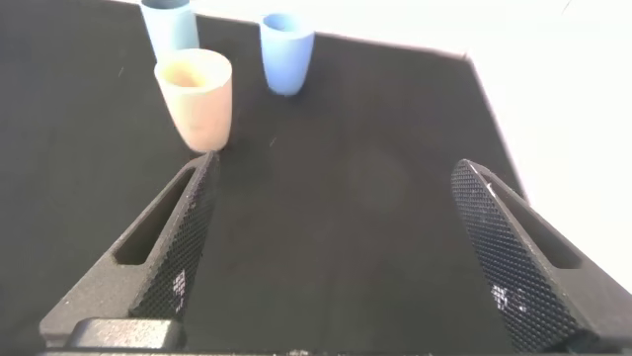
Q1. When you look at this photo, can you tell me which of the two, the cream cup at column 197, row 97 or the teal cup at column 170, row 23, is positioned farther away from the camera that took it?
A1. The teal cup.

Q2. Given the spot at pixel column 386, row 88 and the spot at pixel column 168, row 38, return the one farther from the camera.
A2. The spot at pixel column 386, row 88.

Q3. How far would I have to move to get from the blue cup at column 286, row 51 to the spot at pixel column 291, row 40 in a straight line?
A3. 1.8 cm.

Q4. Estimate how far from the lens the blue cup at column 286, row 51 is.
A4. 43.1 cm.

